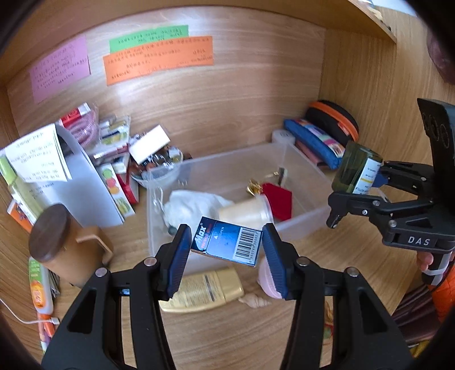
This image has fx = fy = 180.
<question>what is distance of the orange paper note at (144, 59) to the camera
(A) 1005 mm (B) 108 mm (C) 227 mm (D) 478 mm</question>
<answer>(C)</answer>
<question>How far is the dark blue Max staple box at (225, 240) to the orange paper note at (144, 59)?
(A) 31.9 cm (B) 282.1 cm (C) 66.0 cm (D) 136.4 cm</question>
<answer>(A)</answer>
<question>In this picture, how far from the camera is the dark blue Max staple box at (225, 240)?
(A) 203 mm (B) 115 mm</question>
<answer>(B)</answer>
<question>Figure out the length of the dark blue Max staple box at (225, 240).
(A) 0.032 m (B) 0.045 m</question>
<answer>(B)</answer>
